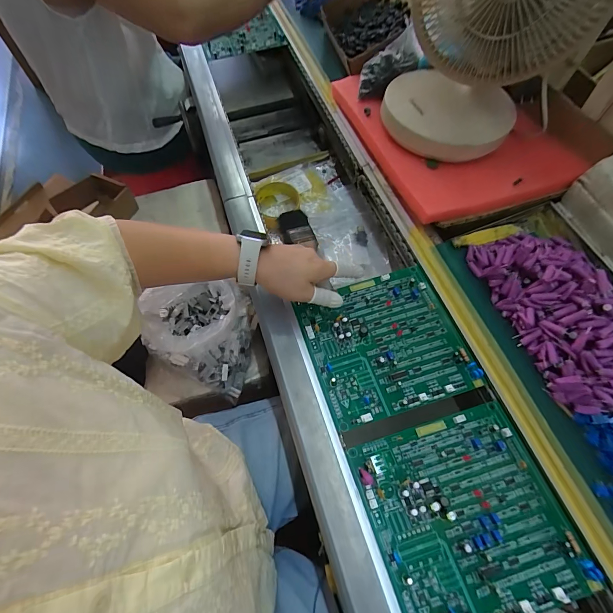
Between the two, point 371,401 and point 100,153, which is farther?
point 100,153

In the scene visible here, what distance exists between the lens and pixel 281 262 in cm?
37.2

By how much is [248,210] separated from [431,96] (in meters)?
0.33

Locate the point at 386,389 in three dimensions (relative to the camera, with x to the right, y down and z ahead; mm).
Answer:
(94, 100, 402)

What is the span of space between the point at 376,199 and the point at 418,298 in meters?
0.19

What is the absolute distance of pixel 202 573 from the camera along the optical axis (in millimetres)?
237

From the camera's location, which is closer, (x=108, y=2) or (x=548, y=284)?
(x=548, y=284)

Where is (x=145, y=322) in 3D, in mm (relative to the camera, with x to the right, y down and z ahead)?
(-271, 27, 537)

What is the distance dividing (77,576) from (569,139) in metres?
0.72

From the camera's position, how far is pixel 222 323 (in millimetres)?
534

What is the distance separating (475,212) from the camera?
497 mm

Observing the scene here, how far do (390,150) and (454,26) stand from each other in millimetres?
157

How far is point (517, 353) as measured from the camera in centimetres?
41.6

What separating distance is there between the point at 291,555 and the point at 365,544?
9.60 inches

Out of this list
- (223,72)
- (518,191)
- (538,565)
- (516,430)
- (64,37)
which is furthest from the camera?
(223,72)

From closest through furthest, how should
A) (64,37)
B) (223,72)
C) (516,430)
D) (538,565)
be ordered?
(538,565), (516,430), (64,37), (223,72)

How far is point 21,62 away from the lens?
1635mm

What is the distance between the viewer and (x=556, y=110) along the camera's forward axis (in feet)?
1.73

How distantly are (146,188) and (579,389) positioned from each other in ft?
3.34

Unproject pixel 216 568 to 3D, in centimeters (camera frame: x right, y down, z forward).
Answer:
(-7.3, 21.1, 25.6)

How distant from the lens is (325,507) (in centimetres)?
33.4

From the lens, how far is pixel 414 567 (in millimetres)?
323

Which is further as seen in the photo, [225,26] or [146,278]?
[225,26]
